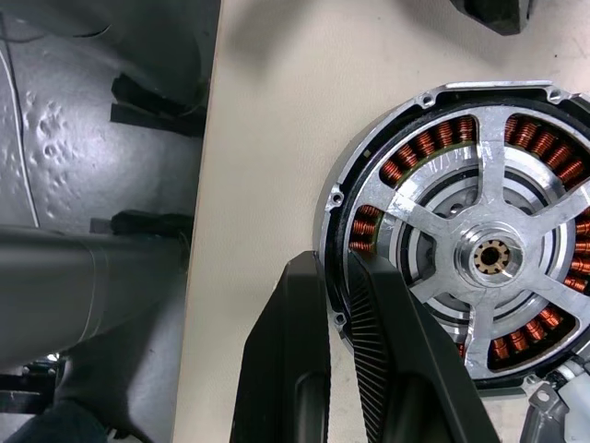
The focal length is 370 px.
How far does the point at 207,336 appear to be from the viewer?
0.420 ft

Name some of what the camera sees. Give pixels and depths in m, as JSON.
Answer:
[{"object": "spoked rotor", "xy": [489, 259], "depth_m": 0.098}, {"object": "motor housing", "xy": [430, 143], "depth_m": 0.102}]

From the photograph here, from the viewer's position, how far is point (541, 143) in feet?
0.335

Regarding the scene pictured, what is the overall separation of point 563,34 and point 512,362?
11.4cm

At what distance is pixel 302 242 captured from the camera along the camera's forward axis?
0.124m

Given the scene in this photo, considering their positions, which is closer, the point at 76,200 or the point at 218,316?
the point at 218,316

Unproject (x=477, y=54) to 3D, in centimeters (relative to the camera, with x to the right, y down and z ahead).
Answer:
(6.3, -5.7, 12.3)

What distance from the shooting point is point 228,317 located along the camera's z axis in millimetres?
127

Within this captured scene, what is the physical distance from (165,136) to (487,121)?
72.3 centimetres

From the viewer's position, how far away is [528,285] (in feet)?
0.329

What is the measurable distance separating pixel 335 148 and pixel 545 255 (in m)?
0.070

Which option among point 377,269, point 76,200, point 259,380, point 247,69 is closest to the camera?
point 259,380

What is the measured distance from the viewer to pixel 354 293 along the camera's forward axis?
0.306 feet

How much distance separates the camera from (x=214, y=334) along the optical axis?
128mm

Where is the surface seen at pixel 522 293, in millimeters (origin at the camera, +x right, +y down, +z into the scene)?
(66, 20, 103)

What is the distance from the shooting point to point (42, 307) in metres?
0.236

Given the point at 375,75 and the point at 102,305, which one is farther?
the point at 102,305

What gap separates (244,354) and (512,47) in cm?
13.3
